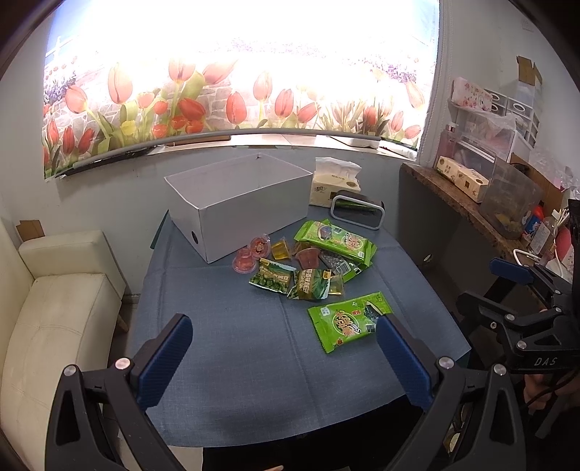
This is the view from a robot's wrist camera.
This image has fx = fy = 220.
the surface at <281, 182> ↔ the surface at <341, 191> distance: 20.2cm
the surface at <379, 112> distance to camera: 65.6cm
the surface at <301, 108> camera depth: 59.2cm
farther one between the surface at <394, 111> and the surface at <106, 177>: the surface at <394, 111>
